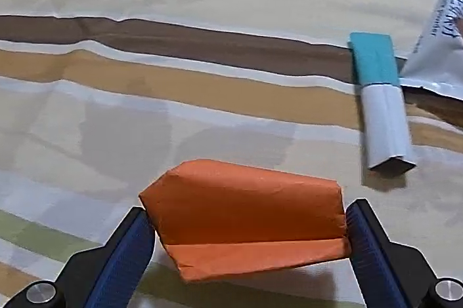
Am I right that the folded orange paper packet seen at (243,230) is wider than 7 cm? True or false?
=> False
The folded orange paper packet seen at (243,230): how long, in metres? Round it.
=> 0.05 m
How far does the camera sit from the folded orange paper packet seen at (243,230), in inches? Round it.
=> 4 in
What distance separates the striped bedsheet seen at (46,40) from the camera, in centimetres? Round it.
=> 23 cm
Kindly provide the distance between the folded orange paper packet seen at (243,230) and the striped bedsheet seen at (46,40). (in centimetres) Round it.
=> 19 cm
